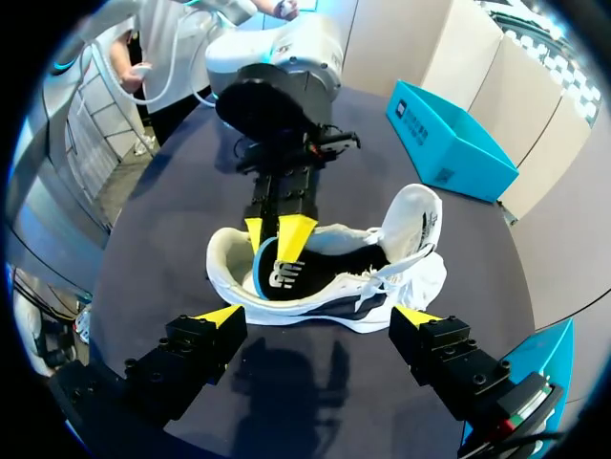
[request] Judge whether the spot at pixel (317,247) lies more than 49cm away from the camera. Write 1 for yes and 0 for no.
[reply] 0
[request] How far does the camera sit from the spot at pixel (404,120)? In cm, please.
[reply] 45.9
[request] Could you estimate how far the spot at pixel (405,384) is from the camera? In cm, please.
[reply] 19.4
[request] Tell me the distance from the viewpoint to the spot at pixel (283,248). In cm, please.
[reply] 15.5
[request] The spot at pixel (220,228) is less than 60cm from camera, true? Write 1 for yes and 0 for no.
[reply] 1
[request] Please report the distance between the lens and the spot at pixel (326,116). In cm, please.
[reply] 17.7
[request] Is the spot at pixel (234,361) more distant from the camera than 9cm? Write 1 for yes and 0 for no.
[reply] 1
